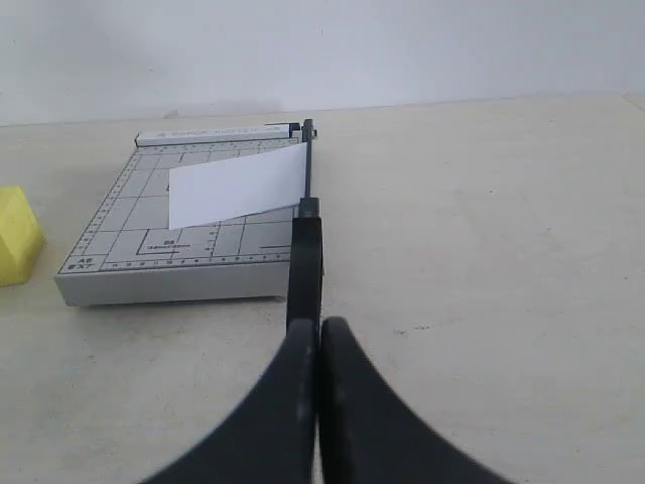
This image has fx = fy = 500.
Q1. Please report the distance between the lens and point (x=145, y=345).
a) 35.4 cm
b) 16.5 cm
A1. a

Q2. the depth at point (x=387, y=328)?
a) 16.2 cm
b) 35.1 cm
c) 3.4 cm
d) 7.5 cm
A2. b

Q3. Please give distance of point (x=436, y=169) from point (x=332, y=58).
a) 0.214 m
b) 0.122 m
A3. a

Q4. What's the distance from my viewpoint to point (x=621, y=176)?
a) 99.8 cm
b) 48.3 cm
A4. b

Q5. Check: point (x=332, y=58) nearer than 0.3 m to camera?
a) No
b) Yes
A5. a

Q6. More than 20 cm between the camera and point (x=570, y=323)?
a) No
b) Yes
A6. b

